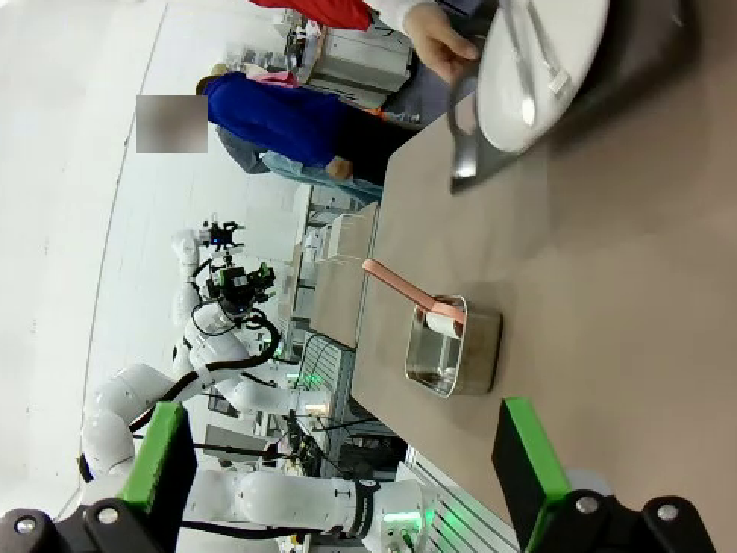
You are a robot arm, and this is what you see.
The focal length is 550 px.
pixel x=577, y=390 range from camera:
19.7 inches
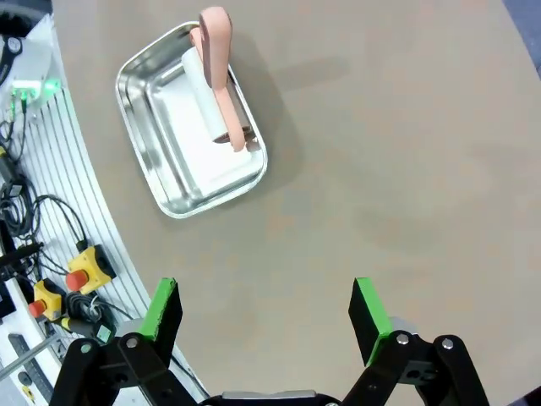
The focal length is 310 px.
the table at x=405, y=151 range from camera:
11.9 inches
